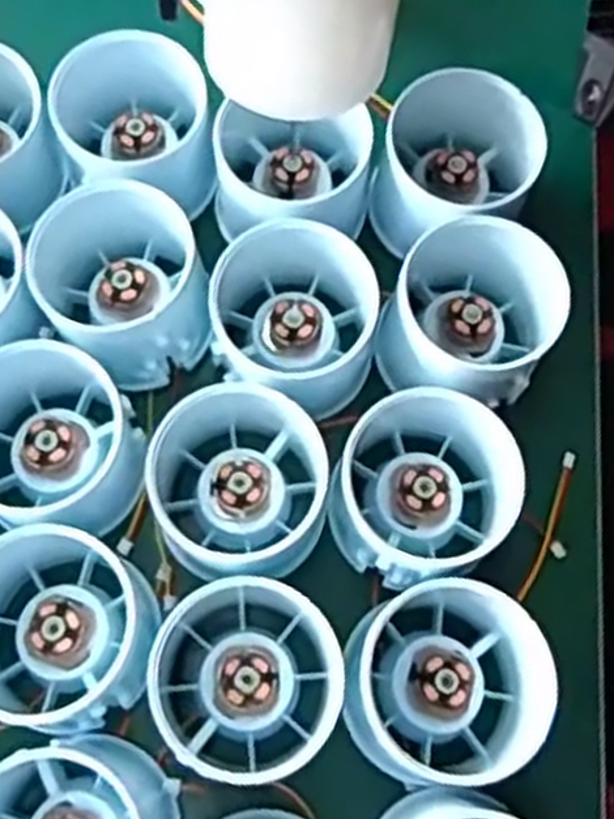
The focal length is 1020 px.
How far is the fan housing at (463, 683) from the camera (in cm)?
29.2
